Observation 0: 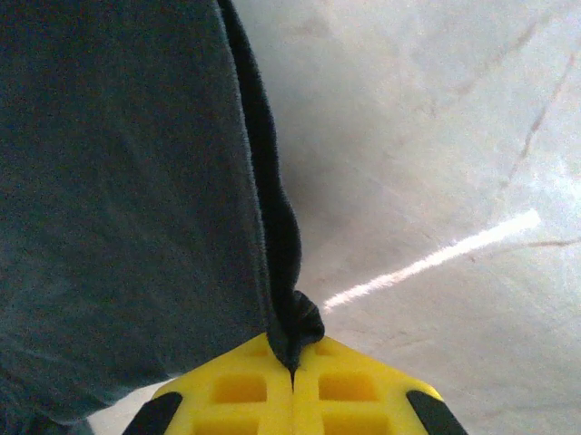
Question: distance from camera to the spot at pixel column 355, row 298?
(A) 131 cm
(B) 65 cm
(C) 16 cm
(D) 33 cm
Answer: C

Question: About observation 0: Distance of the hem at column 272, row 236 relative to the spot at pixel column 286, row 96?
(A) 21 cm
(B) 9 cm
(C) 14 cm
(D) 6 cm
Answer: D

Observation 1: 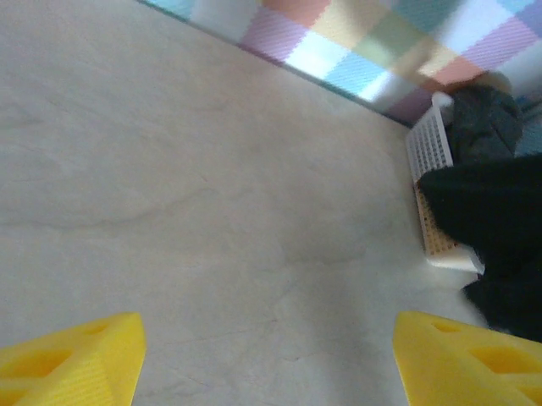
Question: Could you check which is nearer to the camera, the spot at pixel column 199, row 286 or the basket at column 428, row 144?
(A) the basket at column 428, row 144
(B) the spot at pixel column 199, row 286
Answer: B

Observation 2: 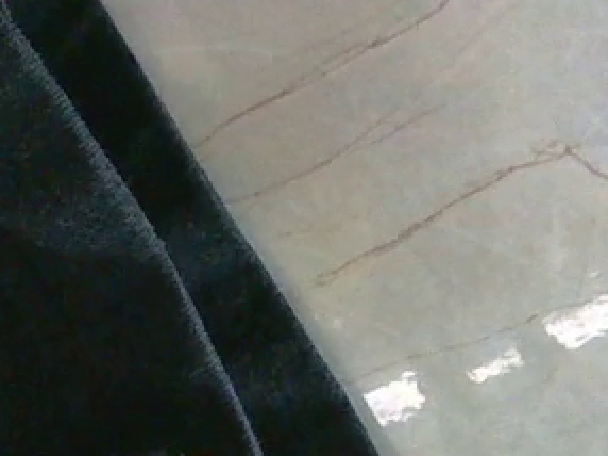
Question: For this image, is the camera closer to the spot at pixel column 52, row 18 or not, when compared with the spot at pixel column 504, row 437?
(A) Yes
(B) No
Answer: A

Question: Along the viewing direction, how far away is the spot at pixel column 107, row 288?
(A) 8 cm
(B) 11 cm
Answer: B

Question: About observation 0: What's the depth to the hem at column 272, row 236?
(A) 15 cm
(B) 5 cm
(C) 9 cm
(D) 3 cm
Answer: A

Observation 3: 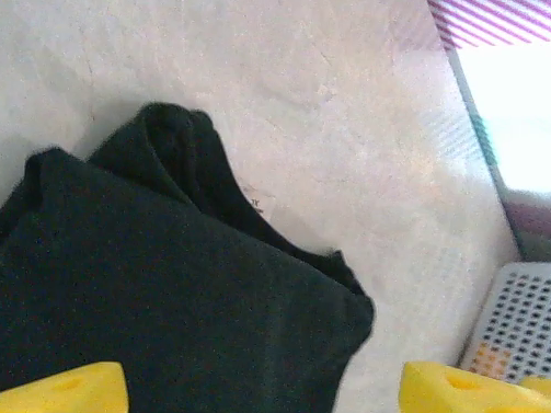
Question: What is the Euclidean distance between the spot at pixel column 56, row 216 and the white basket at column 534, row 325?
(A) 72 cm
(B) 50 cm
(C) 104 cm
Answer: B

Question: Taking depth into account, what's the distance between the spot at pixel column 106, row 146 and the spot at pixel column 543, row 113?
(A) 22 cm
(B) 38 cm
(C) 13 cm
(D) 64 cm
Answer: B

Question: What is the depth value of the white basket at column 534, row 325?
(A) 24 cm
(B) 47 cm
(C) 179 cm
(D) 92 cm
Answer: B

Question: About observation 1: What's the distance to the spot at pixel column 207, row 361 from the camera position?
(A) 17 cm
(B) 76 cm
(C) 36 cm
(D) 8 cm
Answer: C

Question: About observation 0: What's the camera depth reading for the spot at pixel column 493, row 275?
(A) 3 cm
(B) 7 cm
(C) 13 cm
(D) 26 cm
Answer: C

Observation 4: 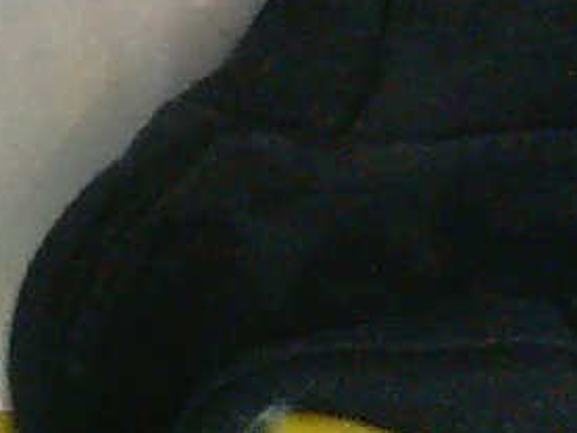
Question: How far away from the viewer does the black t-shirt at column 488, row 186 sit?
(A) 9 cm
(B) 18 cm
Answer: A

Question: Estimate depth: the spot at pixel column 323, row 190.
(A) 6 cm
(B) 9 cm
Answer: B

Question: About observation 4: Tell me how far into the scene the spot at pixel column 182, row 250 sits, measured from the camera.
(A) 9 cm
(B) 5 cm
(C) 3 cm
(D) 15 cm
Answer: A

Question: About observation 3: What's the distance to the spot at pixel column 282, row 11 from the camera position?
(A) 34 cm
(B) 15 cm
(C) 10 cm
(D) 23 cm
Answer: D

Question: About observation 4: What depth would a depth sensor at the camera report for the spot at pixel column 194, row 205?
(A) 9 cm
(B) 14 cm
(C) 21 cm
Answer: A

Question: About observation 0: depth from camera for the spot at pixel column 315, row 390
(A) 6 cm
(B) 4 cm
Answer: A

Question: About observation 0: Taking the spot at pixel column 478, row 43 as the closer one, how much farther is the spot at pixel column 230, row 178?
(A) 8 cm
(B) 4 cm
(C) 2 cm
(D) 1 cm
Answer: B

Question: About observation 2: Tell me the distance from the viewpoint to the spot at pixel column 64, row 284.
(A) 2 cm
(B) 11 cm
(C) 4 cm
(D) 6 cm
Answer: B

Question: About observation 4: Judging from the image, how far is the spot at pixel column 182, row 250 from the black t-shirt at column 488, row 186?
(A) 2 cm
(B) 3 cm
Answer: B

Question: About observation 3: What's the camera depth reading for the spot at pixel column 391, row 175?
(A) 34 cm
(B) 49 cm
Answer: A

